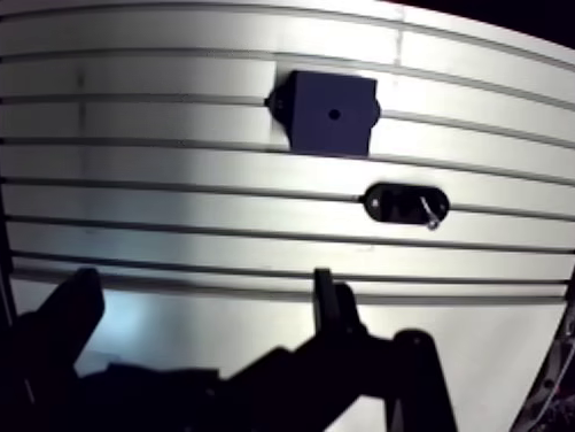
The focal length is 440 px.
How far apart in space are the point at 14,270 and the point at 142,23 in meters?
0.36

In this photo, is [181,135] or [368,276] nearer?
[181,135]

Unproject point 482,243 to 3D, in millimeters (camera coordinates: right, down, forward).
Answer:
(251, 34, 528)

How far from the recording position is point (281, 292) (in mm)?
535

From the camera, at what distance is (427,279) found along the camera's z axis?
0.55 meters

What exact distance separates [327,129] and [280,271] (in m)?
0.20

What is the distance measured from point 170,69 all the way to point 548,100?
1.485ft

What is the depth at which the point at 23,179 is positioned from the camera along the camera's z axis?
0.47 metres

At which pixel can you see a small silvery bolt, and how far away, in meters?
[433,220], 0.458 meters

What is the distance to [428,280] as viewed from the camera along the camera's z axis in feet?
1.79

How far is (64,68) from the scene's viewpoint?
16.84 inches

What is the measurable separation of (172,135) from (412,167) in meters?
0.27

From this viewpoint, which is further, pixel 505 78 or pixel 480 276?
pixel 480 276

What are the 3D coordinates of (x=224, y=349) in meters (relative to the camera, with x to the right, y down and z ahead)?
(-0.081, 0.173, 0.547)

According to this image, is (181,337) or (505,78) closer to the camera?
(505,78)

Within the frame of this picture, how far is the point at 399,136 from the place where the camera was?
475 mm

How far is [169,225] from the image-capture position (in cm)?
50.1

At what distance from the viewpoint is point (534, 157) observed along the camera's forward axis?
49.0 cm
